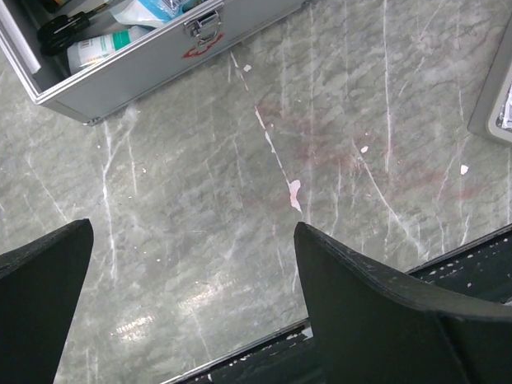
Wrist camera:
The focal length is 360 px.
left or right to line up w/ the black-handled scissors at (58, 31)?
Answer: Left, that's it.
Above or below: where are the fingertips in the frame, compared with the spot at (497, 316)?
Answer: In the frame, the fingertips are above the spot at (497, 316).
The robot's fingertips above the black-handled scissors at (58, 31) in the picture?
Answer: No.
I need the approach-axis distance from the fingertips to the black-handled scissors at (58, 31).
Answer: 22.4 cm along the approach axis.
